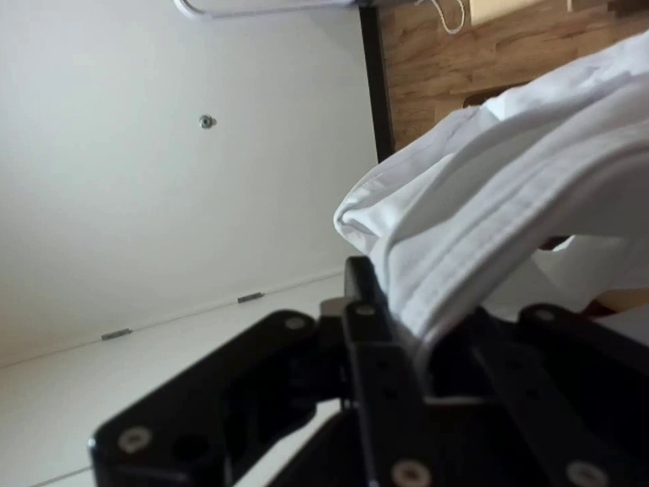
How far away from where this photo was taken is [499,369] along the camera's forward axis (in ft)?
0.326

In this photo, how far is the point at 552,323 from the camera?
0.124m

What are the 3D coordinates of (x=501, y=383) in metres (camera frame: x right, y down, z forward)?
(0.033, 0.026, 0.095)

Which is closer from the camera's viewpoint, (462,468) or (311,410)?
(462,468)

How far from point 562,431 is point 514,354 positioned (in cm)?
2.5

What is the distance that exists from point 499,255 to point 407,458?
0.061 m

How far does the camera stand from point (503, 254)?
0.391 ft

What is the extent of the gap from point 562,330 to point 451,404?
0.041 m

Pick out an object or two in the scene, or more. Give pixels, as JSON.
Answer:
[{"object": "white shorts", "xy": [498, 210]}]

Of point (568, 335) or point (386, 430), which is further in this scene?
point (568, 335)

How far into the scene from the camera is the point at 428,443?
0.076 m

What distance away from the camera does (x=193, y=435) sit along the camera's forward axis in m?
0.086

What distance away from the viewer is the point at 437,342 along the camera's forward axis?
0.389ft

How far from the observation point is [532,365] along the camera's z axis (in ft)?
0.333

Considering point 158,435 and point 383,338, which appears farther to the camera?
point 383,338

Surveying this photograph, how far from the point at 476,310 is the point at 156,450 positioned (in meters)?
0.085

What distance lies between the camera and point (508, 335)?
122 mm

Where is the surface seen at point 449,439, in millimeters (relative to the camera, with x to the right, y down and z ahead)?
(22, 34, 89)
